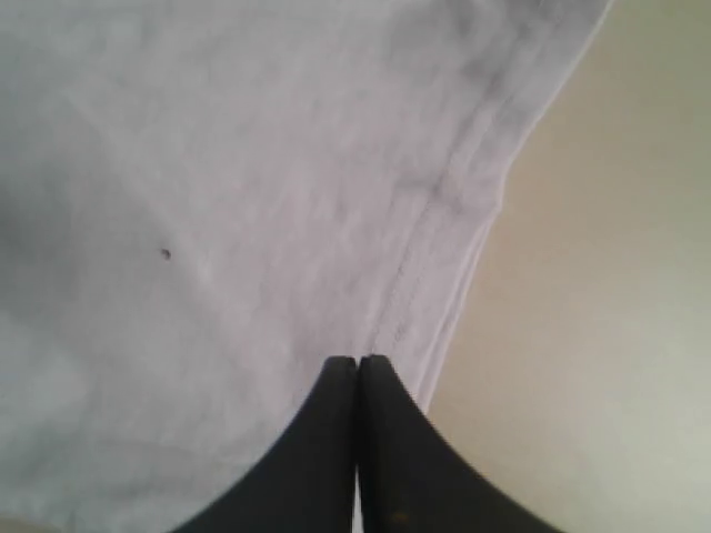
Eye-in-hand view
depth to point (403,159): 0.19 m
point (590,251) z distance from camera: 0.21 m
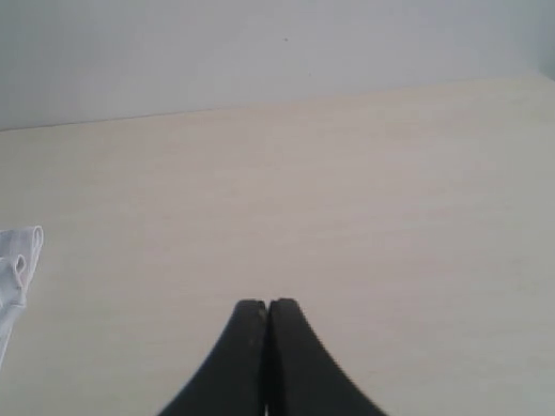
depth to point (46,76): 0.59 m
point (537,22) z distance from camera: 0.64 m
